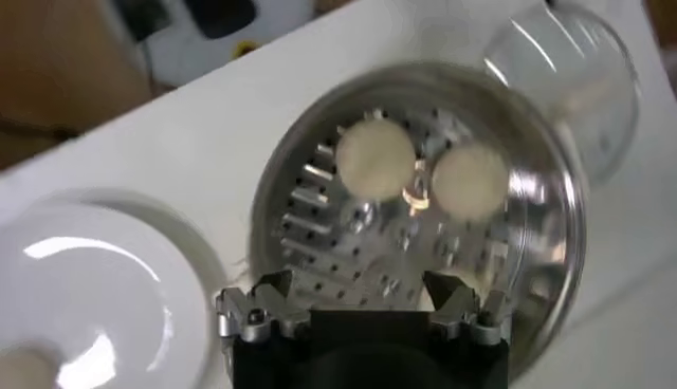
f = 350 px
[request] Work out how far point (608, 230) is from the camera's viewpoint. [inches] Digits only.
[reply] 22.4
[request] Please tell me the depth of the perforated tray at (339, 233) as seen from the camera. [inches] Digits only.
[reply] 13.6
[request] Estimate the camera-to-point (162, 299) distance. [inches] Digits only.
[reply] 17.6
